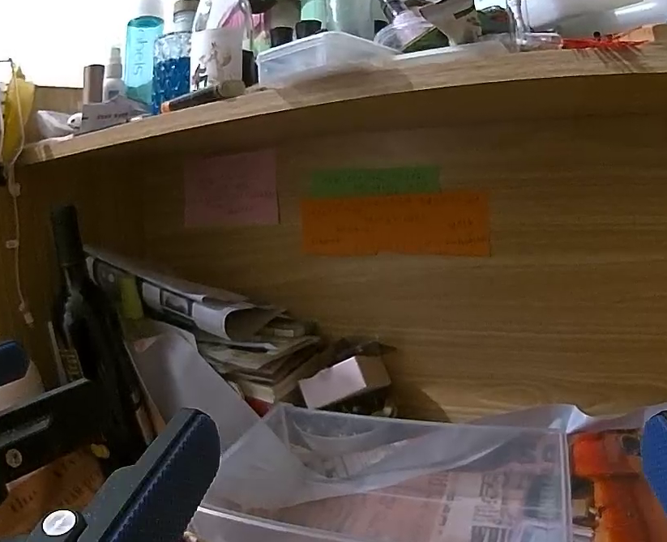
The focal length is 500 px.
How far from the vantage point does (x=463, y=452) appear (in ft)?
1.39

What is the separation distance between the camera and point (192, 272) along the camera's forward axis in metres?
0.65

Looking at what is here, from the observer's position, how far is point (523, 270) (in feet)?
1.50

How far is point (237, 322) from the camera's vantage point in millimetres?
513

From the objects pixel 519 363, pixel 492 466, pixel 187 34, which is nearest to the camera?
pixel 187 34

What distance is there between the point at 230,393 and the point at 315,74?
1.077 ft

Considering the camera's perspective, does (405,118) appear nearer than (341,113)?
No

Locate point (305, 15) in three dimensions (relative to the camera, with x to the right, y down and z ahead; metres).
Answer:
(-0.036, -0.243, 0.438)

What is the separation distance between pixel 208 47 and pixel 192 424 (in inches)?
12.99

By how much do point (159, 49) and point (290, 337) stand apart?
0.32 m

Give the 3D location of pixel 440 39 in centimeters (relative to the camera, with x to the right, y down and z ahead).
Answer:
(5.8, -13.7, 26.8)

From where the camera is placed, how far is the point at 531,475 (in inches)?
16.06

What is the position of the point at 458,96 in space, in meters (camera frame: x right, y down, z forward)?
(0.074, -0.109, 0.288)

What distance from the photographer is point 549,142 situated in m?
0.42

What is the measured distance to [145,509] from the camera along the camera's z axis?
0.08 metres

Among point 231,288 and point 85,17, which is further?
point 85,17

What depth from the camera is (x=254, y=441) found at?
40.1cm

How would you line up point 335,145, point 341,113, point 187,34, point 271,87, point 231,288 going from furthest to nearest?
1. point 231,288
2. point 335,145
3. point 187,34
4. point 341,113
5. point 271,87

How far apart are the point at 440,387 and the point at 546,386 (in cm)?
11.5

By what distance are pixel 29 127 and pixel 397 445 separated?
0.49 metres

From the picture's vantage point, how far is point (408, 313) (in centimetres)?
52.4

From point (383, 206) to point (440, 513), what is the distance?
11.97 inches
